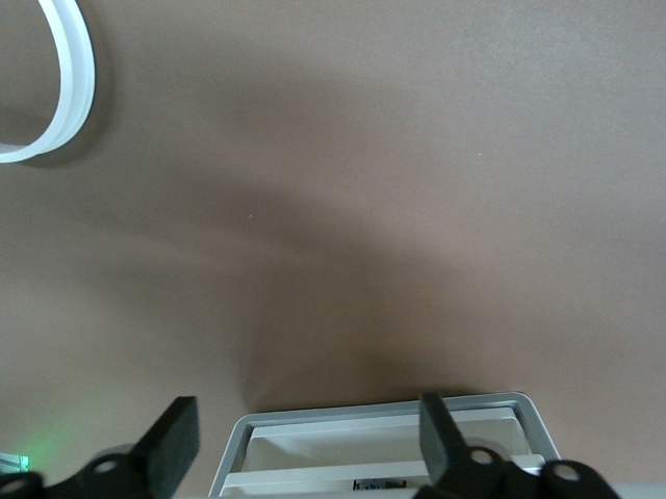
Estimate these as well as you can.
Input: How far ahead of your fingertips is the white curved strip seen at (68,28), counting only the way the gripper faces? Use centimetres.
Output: About 10.9 centimetres.
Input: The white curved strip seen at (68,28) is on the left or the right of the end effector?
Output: Pretty sure it's left.
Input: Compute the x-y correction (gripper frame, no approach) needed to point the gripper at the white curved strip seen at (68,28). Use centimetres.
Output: You'd move 16.1 centimetres left and 19.8 centimetres up.
